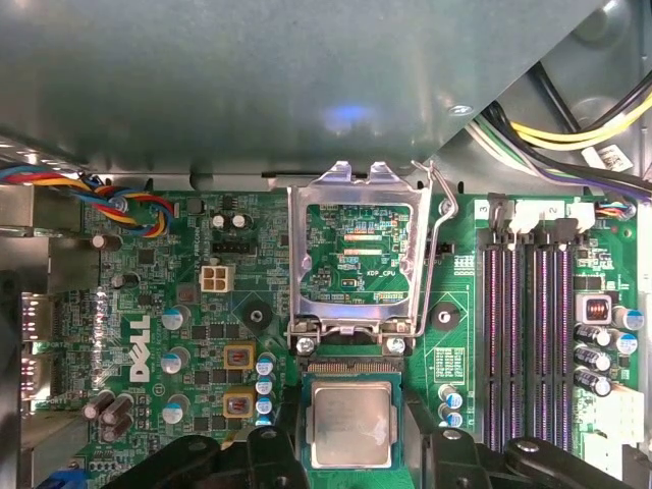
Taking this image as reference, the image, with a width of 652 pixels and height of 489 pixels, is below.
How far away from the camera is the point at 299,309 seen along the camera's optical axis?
0.155 meters

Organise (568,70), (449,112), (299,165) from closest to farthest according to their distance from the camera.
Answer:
(449,112) → (299,165) → (568,70)

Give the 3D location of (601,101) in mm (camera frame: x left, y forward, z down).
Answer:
(-120, 174, -65)

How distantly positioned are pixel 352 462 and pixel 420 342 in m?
0.052

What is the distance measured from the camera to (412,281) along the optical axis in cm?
14.9

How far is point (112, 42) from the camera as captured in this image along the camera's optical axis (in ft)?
0.209

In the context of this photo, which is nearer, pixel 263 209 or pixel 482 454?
pixel 482 454

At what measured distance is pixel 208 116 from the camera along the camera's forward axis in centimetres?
9.9

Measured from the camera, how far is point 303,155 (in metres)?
0.136

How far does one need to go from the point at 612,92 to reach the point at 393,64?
15.7 centimetres

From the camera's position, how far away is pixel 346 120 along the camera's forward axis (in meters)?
0.101

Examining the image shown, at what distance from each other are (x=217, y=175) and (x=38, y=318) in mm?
87

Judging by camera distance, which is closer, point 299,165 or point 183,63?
point 183,63

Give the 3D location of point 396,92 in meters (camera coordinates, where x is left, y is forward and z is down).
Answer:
(-0.014, 0.082, -0.032)

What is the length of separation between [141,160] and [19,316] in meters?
0.064

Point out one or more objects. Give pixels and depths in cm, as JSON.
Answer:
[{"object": "load plate", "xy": [354, 256], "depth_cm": 16.1}, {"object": "cpu", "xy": [351, 420], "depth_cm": 15.2}, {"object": "motherboard", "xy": [183, 307], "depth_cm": 15.8}, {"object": "lever", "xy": [431, 242], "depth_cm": 14.7}]

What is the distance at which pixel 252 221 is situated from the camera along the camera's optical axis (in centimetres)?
15.8

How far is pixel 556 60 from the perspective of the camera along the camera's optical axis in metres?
0.173
